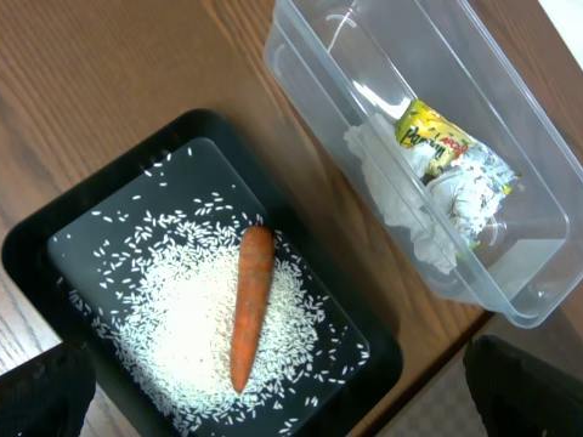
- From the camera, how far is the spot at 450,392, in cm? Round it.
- 37 cm
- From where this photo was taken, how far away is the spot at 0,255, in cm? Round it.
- 29 cm
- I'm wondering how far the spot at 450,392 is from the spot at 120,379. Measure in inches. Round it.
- 12 in
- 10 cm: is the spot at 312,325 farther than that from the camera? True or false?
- true
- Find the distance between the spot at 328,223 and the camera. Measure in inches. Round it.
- 14 in
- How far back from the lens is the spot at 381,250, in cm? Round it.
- 37 cm
